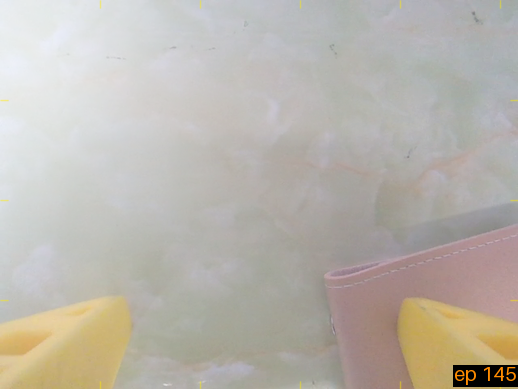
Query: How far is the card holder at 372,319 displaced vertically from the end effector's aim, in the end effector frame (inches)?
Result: down 0.3
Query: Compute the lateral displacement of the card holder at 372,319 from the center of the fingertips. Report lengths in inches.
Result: right 1.3
